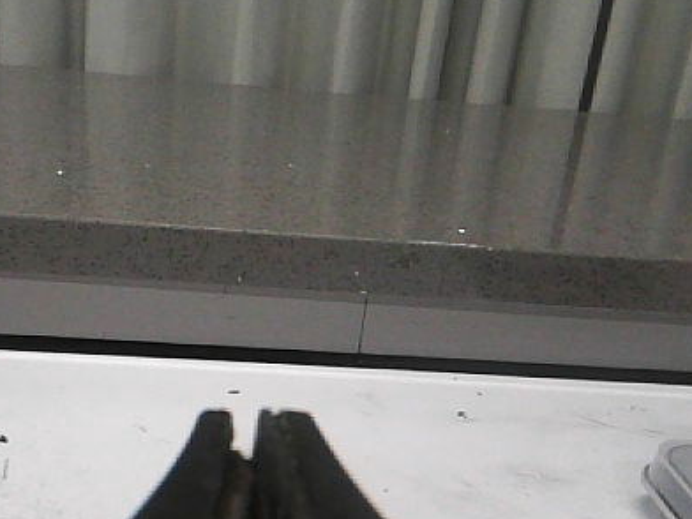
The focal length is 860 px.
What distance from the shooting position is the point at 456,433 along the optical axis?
542mm

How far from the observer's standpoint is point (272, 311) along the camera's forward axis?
0.594 m

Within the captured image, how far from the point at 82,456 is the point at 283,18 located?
0.825m

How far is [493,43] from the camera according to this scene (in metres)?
1.191

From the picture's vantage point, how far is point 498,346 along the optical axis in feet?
2.066

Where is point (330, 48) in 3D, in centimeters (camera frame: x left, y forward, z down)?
(2.1, 117.1, -28.3)

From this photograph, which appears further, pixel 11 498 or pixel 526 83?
pixel 526 83

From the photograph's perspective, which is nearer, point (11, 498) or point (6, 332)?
point (11, 498)

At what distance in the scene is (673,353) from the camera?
65.2 cm

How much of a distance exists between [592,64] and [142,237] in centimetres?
87.1

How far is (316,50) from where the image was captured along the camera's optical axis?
3.871 feet

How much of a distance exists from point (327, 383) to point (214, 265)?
0.110 metres

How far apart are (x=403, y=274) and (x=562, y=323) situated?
0.125 meters

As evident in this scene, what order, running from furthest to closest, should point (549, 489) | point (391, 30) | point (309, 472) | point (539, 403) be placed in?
point (391, 30) → point (539, 403) → point (549, 489) → point (309, 472)

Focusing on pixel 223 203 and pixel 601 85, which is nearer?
pixel 223 203

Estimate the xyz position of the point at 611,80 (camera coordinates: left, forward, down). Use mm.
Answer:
(-361, 1239, -245)

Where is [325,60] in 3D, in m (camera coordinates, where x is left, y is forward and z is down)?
(0.028, 1.180, -0.269)

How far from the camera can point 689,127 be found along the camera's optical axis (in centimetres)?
119.9

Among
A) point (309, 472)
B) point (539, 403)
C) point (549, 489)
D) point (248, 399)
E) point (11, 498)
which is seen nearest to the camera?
point (309, 472)

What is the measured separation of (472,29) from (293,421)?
1140 millimetres

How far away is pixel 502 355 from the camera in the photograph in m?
0.634

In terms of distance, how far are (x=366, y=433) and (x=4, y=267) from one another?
258mm

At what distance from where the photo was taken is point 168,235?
1.829 ft
